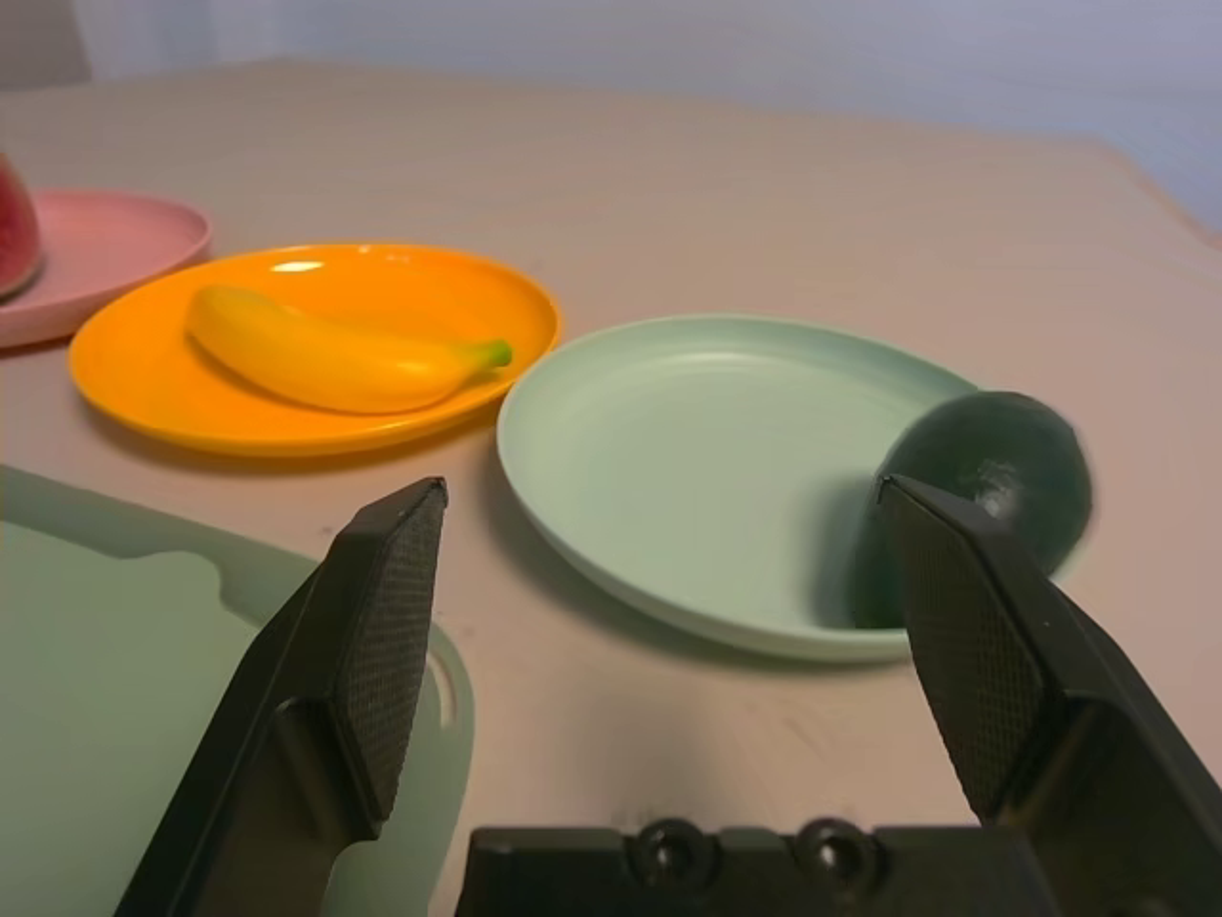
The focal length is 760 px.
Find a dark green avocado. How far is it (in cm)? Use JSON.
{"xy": [999, 449], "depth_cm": 21.4}
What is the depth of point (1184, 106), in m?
0.747
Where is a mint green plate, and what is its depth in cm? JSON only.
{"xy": [694, 457], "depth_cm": 28.7}
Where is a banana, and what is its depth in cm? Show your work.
Location: (316, 362)
Opposite edges: (334, 410), (351, 325)
Apparent size = sqrt((351 - 334)**2 + (410 - 325)**2) = 87 px
Physical size ~ 3.3 cm
Depth = focal length * physical size / apparent size = 760 * 3.3 / 87 = 28.8 cm
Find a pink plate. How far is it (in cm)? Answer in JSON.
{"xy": [107, 239], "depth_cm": 41.4}
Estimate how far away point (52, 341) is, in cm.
33.4
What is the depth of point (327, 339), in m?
0.287
